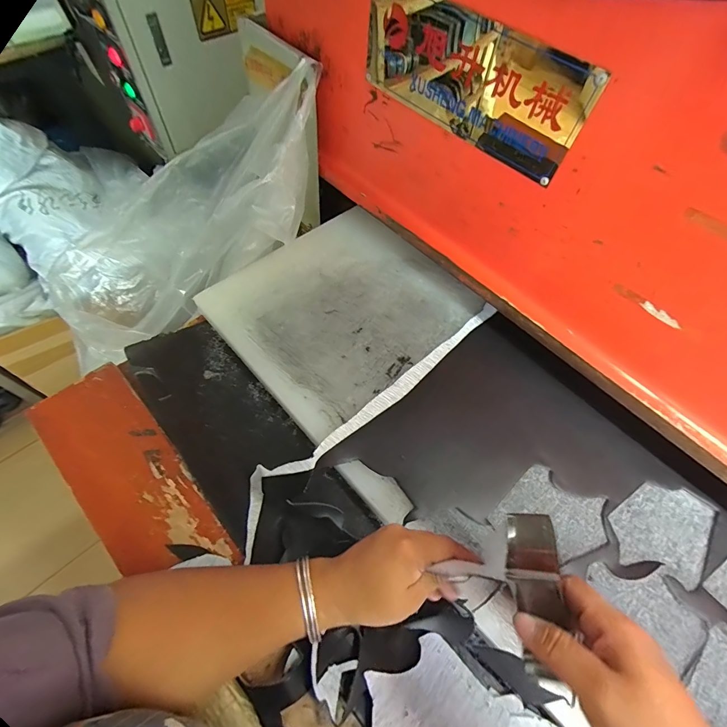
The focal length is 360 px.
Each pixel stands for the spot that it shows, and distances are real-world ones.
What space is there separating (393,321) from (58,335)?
95.7 centimetres

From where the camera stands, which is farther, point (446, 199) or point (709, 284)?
point (446, 199)

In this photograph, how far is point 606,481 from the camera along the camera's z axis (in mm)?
447

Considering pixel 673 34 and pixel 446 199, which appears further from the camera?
pixel 446 199

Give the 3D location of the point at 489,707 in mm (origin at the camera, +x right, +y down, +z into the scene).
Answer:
(125, 340, 355)

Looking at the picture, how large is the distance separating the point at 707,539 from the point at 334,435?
45.7 cm

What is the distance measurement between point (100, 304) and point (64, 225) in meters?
0.376

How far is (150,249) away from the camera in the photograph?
0.657 meters

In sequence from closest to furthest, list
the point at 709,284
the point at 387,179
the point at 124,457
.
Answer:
the point at 709,284
the point at 124,457
the point at 387,179

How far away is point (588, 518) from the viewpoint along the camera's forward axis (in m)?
0.426

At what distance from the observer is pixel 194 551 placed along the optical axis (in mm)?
388

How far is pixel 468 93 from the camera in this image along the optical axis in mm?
385

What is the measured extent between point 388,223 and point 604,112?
1.022 ft

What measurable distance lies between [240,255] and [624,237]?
1.686ft

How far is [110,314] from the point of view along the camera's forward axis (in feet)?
2.206

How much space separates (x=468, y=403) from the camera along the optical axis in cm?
50.1

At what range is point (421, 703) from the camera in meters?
0.350

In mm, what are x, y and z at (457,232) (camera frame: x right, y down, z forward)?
(131, -183, 501)

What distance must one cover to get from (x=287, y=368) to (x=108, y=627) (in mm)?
304

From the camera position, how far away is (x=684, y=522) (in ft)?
1.414

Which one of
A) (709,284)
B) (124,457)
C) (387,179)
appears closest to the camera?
(709,284)

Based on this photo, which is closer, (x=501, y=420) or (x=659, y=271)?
(x=659, y=271)

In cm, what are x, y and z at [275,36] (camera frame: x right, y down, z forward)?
(-12.9, -47.9, 52.5)
